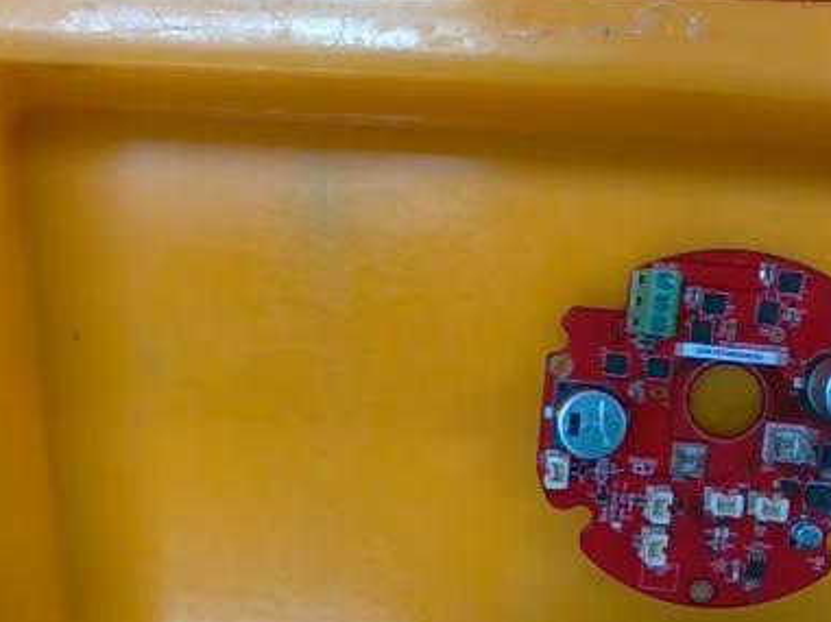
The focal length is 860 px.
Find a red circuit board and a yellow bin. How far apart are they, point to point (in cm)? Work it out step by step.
Red circuit board: pixel (779, 324), depth ≈ 21.4 cm
Yellow bin: pixel (288, 184), depth ≈ 21.4 cm
Difference in the image plane ≈ 12.8 cm
Depth difference = 21.4 − 21.4 = 0.0 cm
Straight-line distance = √(difference in the image plane² + depth difference²) = √(12.8² + 0.0²) = 12.8 cm
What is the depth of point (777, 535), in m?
0.220
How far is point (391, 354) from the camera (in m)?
0.226
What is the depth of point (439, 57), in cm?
14.5
